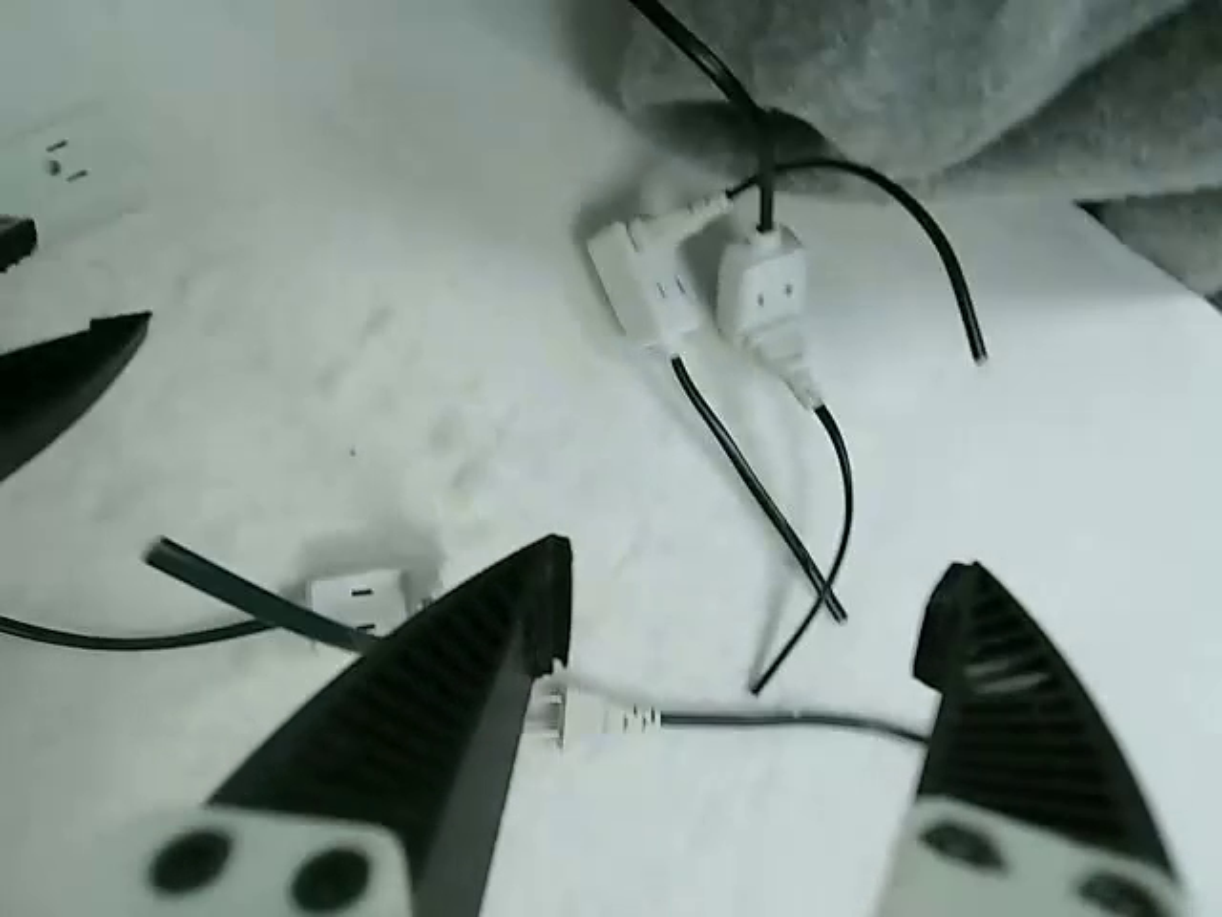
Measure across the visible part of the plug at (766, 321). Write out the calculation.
Actual size ~ 3.4 cm
Endpoints: (719, 327), (802, 318)
Size in pixels = sqrt((802 - 719)**2 + (327 - 318)**2) = 83 px
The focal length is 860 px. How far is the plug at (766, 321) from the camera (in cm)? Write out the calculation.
Distance from the camera = focal length * actual size / size in pixels = 860 * 3.4 / 83 = 35.2 cm
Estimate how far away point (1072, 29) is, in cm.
22.8
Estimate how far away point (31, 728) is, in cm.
29.0
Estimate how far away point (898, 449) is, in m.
0.380
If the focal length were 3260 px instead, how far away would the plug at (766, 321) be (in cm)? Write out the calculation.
Distance from the camera = focal length * actual size / size in pixels = 3260 * 3.4 / 83 = 133.5 cm
